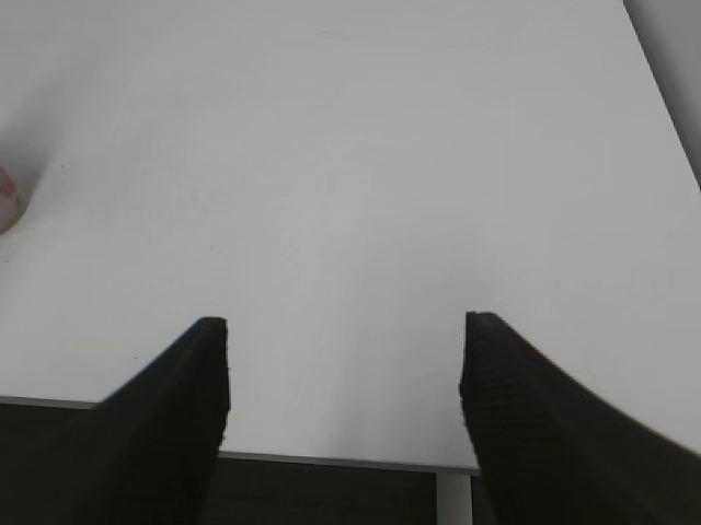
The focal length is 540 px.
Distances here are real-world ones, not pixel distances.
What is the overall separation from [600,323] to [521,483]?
332mm

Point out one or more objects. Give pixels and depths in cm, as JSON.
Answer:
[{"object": "bottle", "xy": [6, 197], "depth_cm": 42.8}]

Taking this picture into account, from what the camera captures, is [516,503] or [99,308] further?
[99,308]

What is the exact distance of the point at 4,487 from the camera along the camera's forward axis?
2.45 inches

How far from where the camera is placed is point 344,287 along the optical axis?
0.404m

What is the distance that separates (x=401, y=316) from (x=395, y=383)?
0.165 ft

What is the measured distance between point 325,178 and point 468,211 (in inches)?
4.92

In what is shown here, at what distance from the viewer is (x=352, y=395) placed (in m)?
0.355

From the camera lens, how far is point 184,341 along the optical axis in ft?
0.336

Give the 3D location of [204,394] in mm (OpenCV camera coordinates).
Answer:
(-28, 28, 101)

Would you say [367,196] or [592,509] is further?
[367,196]

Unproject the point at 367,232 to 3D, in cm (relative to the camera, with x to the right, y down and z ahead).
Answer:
(1.2, -0.8, 43.3)

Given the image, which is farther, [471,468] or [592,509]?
[471,468]

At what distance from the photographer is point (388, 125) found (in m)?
0.507

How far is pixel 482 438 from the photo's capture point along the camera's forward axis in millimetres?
107

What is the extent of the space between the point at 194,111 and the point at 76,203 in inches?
5.53

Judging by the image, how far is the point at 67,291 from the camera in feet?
1.324

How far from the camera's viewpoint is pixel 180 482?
9.0cm
